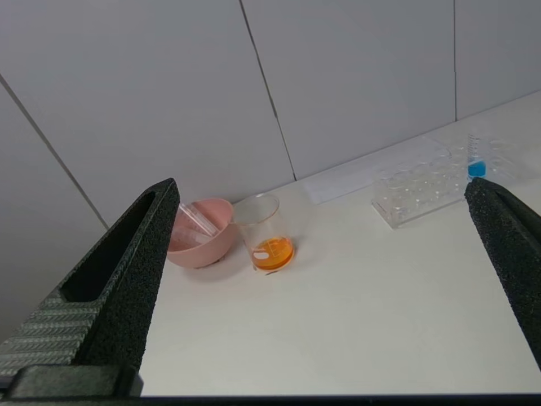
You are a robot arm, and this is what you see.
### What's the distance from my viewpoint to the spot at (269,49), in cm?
65.2

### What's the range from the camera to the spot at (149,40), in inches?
24.0

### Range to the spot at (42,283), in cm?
83.5

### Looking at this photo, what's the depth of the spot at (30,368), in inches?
2.5

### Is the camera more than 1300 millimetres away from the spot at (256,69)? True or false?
false

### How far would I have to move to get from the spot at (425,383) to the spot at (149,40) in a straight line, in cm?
63.5

